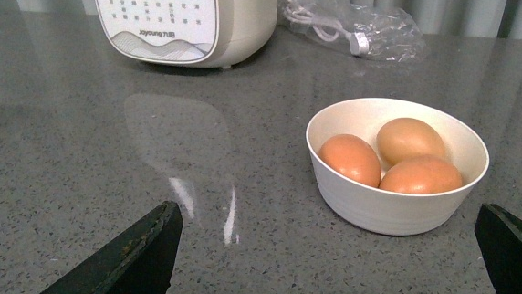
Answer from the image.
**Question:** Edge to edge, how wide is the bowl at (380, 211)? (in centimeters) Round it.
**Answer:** Around 11 cm across.

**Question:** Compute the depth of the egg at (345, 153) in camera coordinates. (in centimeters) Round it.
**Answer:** Approximately 24 cm.

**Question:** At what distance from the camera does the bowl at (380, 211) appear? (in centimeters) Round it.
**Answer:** The depth is 21 cm.

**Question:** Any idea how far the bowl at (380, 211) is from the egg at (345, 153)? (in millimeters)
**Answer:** Close to 45 mm.

